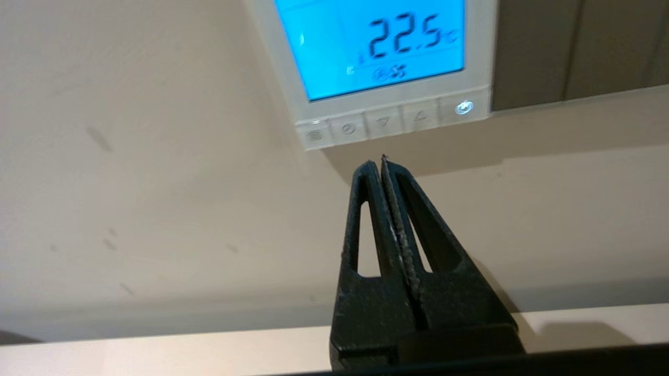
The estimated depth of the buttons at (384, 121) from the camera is 14.7 cm.
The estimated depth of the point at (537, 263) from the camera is 24.4 cm.
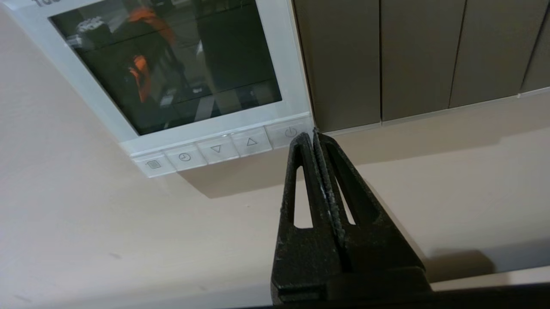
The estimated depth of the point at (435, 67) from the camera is 10.3 cm.
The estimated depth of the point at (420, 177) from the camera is 17.2 cm.
